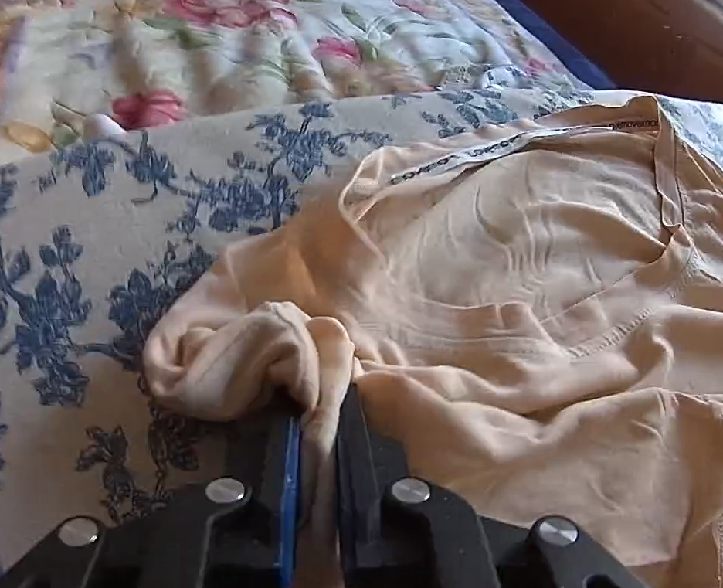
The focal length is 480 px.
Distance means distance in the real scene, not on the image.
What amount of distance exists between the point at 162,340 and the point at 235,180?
8.2 cm

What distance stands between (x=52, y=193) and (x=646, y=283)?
9.75 inches

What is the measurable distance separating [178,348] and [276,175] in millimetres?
89

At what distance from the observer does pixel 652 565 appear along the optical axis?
11.1 cm

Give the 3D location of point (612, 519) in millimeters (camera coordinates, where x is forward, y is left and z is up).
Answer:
(118, -78, -68)

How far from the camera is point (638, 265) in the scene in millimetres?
181

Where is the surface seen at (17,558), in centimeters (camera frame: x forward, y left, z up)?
(9.0, 9.2, -7.5)

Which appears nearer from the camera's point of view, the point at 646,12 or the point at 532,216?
the point at 532,216

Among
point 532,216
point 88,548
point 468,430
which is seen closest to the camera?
point 88,548

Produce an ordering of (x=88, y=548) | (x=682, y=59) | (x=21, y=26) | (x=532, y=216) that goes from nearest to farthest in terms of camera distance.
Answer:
(x=88, y=548) → (x=532, y=216) → (x=21, y=26) → (x=682, y=59)

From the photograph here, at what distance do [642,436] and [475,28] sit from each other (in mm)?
1001

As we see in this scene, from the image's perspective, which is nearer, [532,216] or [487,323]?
[487,323]

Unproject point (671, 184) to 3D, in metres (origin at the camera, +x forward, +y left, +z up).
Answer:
(0.222, -0.177, 0.059)

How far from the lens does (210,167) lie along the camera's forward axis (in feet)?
0.59

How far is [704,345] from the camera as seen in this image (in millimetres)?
163

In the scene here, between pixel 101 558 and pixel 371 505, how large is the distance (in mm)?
47

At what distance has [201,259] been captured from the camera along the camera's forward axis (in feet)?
0.51

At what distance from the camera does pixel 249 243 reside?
5.75 inches

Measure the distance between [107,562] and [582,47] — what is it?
1809 millimetres

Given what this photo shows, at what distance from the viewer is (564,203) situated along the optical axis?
18.8 centimetres

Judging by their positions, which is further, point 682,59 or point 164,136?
point 682,59

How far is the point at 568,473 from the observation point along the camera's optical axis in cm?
12.4

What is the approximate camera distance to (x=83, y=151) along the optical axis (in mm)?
172
